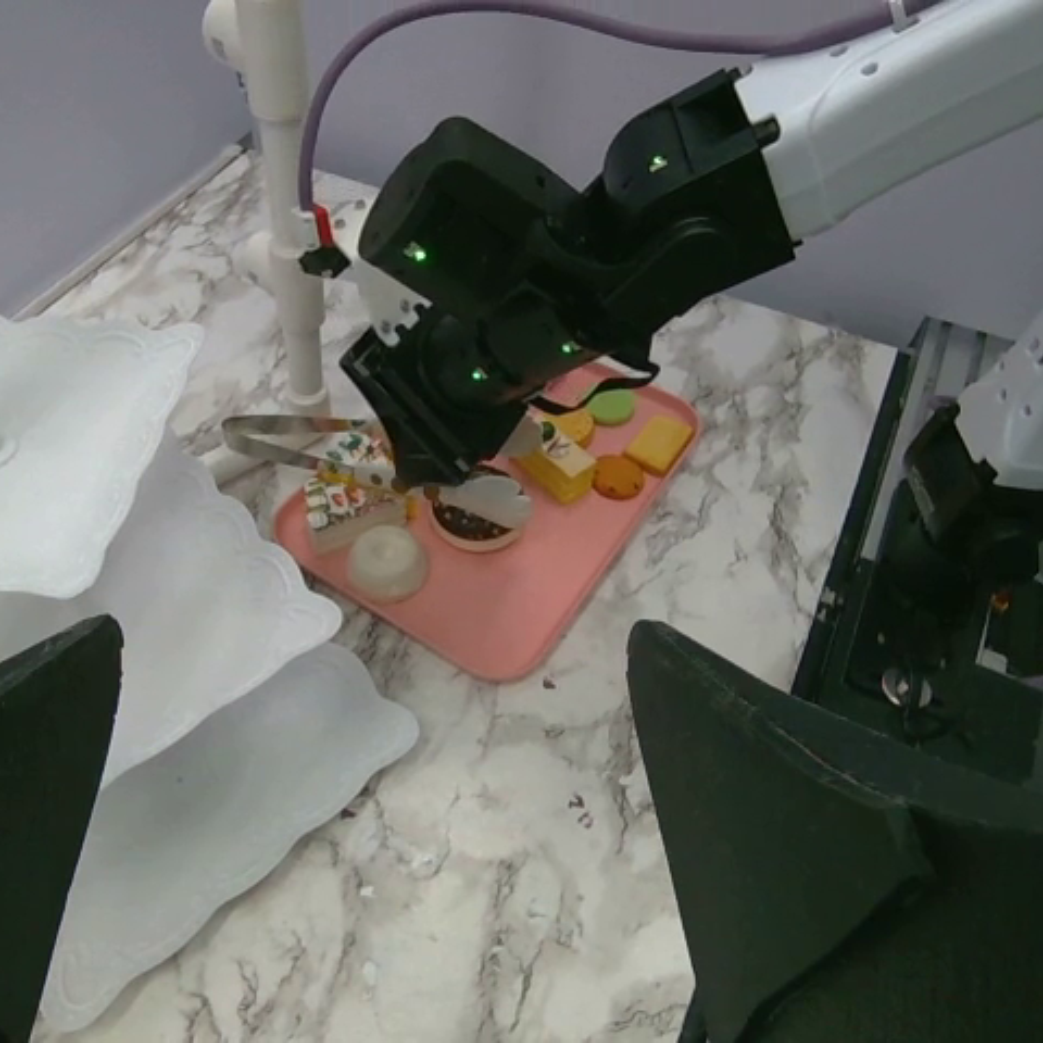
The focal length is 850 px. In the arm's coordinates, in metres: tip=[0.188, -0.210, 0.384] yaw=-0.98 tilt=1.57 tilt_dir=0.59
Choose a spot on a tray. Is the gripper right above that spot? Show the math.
Tray: pixel (494, 613)
Spot straight below the gripper: (407, 1030)
Error right in the image ≈ 0.058 m
Error up in the image ≈ 0.249 m
Image right, in the arm's axes = (cos(yaw), sin(yaw)) = (cos(-0.98), sin(-0.98)) = (0.557, -0.830)
Image up, in the arm's axes = (-sin(yaw), cos(yaw)) = (0.830, 0.557)
Move = error right × image right + error up × image up = 0.058 × (0.557, -0.830) + 0.249 × (0.830, 0.557) = (0.239, 0.091) m
New position = tip + move = (0.188, -0.210) + (0.239, 0.091) = (0.427, -0.119) m
Distance to move = √(0.239² + 0.091²) = 0.256 m
Lined up (within 0.02 m)? 0.256 ≥ 0.02, so no
